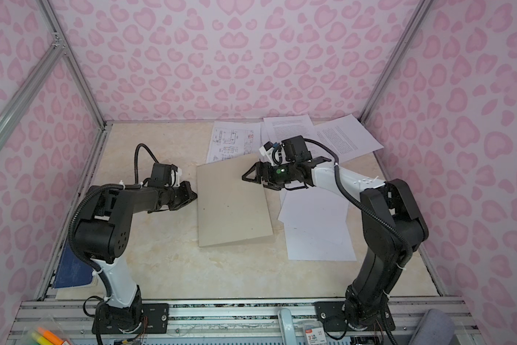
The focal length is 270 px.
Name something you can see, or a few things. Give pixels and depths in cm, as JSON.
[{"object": "aluminium base rail", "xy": [206, 323], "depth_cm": 74.0}, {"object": "grey foam roll", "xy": [436, 329], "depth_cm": 70.0}]
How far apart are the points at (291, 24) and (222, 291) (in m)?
0.89
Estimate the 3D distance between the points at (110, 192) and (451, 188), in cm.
95.4
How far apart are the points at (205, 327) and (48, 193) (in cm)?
64.9
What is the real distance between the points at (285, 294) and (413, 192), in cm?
59.3
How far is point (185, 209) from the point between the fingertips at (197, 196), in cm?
7.0
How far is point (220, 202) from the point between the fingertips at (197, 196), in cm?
8.8
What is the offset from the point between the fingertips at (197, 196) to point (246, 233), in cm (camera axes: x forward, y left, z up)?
-8.6, -17.1, -10.6
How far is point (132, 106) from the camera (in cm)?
121.3
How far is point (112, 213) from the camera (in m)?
0.52
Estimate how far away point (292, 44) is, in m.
0.99
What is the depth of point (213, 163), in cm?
109.1
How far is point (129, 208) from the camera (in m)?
0.53
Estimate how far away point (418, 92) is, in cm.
94.2
